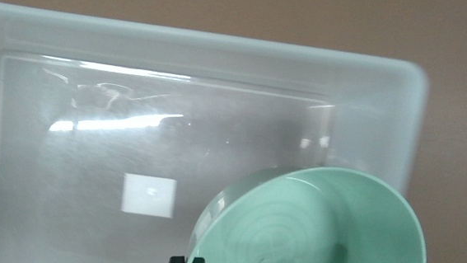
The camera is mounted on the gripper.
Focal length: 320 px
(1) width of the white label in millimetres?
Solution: approximately 48 millimetres
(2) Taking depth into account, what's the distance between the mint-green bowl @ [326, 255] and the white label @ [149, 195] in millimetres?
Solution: approximately 162 millimetres
